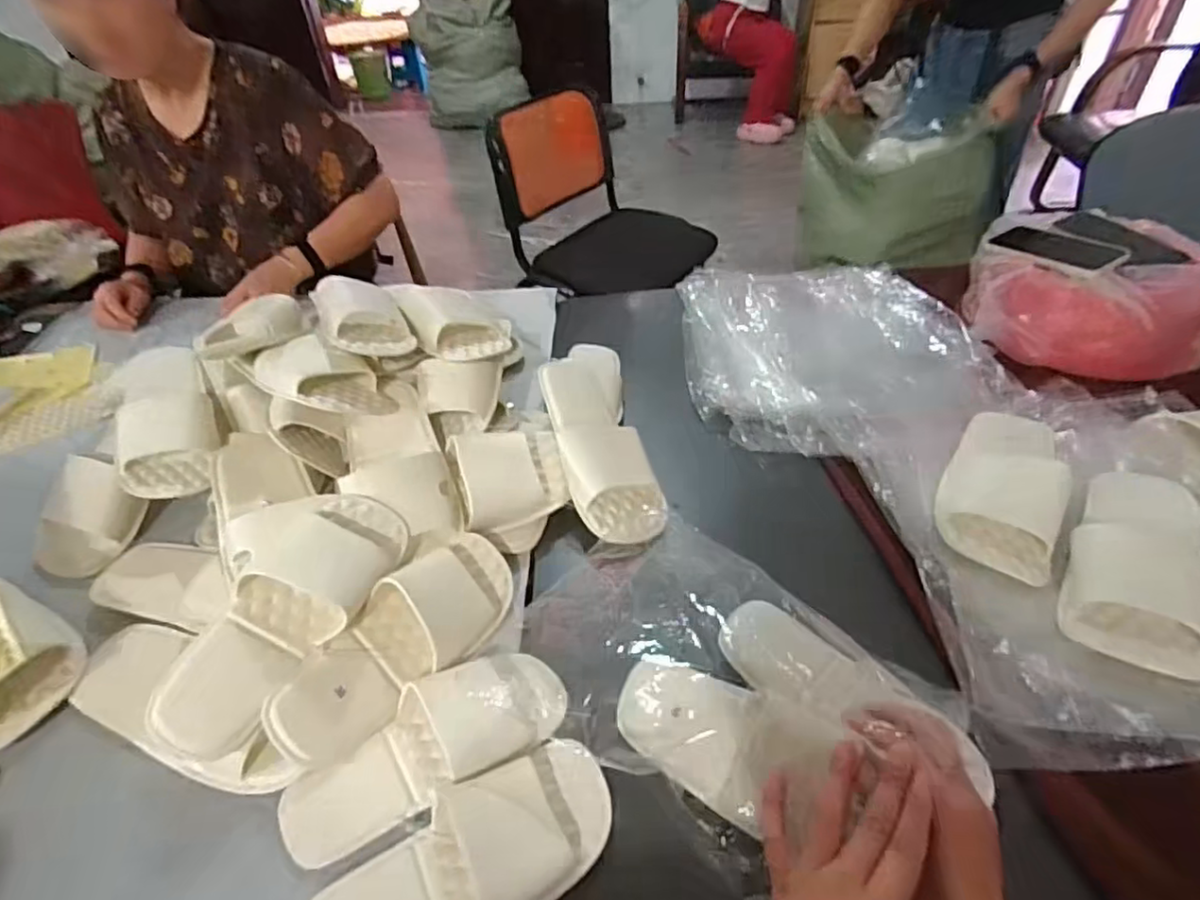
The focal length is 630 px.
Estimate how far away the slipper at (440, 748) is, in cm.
51.7
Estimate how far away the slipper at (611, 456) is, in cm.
77.0
